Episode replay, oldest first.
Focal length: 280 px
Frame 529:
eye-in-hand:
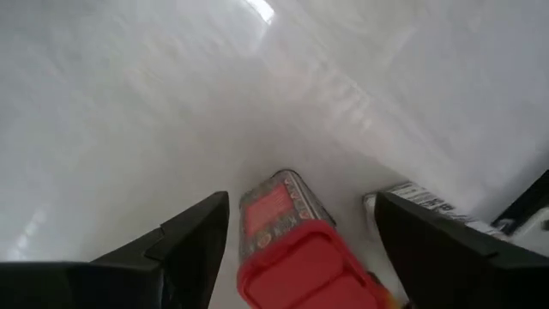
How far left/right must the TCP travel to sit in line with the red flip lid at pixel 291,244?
0.5 cm left
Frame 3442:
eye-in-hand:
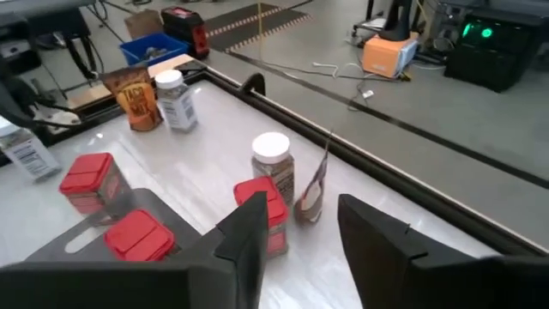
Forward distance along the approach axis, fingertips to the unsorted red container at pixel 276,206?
16.6 cm
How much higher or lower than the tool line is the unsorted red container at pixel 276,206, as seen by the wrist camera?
10.1 cm down
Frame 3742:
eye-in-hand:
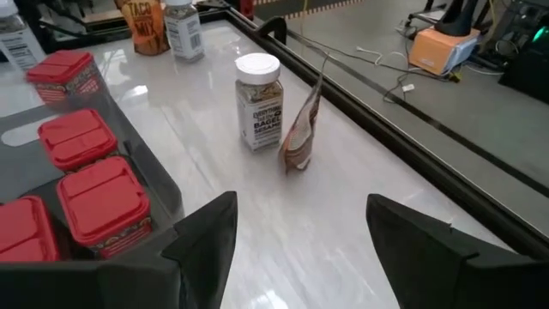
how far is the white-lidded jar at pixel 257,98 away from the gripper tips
20.0 cm
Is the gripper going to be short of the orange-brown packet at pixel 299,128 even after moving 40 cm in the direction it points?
No
